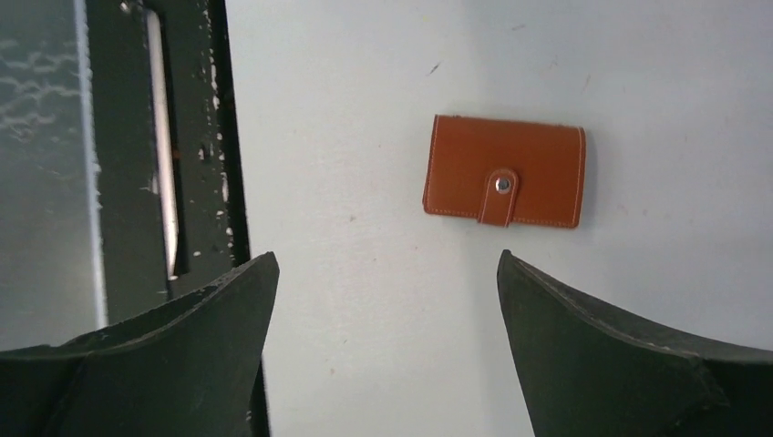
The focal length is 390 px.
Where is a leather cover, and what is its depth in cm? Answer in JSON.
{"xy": [484, 150], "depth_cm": 26.9}
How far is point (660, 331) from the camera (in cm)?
8.2
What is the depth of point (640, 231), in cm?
27.6
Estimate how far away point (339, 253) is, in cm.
30.7
